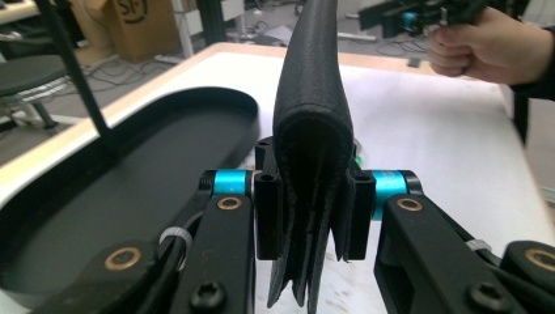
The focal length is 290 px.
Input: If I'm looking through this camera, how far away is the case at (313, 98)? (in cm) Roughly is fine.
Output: Estimated at 7 cm.
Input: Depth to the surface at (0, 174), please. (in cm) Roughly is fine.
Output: Approximately 34 cm.
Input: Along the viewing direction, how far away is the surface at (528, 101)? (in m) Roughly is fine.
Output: Roughly 0.36 m from the viewpoint.
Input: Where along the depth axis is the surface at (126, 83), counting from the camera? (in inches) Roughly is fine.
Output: It's roughly 80 in from the lens.
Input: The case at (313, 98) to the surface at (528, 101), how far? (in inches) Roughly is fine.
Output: ~17 in
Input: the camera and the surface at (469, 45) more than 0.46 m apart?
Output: no
